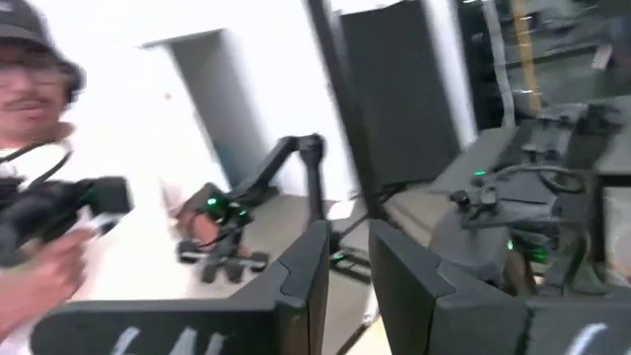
From the lens, the surface at x=403, y=29 is about 10.3 feet away.
The straight-line distance between the surface at x=434, y=266 and the surface at x=189, y=80 is 14.3 feet.
Checking the surface at x=189, y=80 against the surface at x=526, y=27, the one with less depth is the surface at x=526, y=27.
In the depth comparison of the surface at x=427, y=322 and the surface at x=190, y=125, the closer one is the surface at x=427, y=322.
Seen from the camera, the surface at x=427, y=127 lies at a depth of 10.7 feet.
